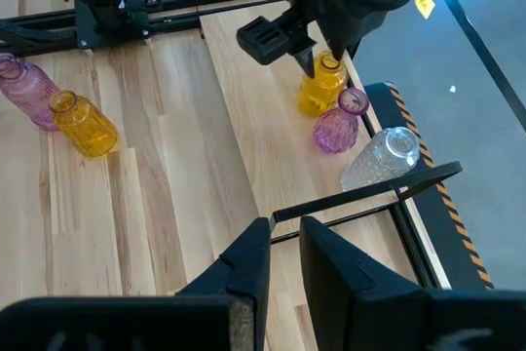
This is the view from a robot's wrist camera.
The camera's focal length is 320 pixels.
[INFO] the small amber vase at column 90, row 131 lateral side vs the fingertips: Left
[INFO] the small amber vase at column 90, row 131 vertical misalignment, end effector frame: Down: 4.2 centimetres
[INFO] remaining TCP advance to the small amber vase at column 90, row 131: 34.5 centimetres
